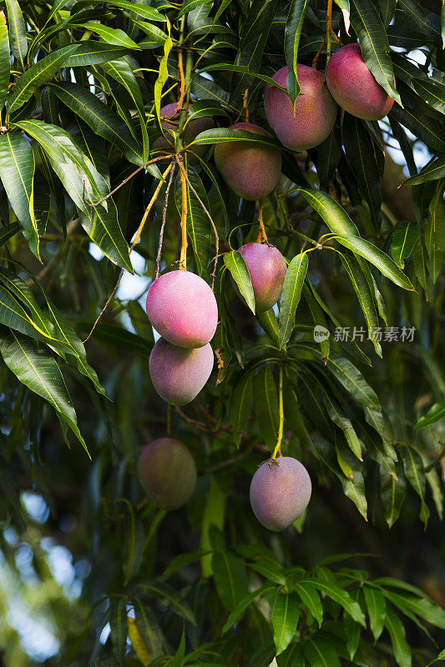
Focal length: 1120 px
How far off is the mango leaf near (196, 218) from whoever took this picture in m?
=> 1.37
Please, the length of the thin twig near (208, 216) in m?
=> 0.16
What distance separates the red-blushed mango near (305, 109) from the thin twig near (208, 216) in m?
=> 0.18
